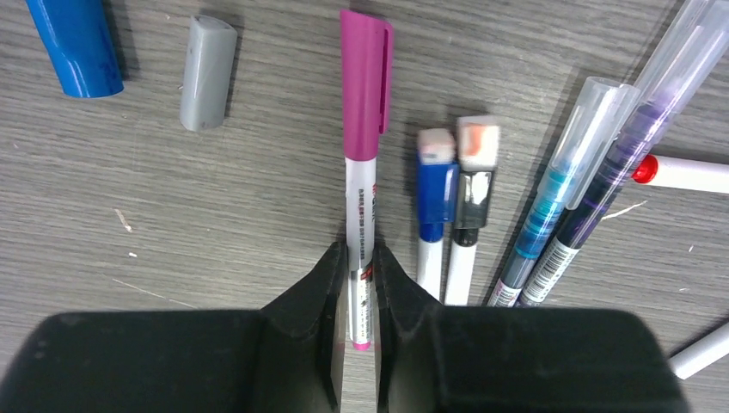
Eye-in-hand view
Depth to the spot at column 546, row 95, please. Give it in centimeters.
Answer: Approximately 11.4 cm
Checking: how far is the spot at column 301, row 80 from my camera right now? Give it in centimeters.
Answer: Approximately 11.2 cm
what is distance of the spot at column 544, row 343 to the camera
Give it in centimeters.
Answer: Approximately 3.2 cm
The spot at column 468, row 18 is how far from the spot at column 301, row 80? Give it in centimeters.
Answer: Approximately 5.1 cm
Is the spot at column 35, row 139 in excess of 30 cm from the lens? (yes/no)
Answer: No
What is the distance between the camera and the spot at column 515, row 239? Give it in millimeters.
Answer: Approximately 147 mm
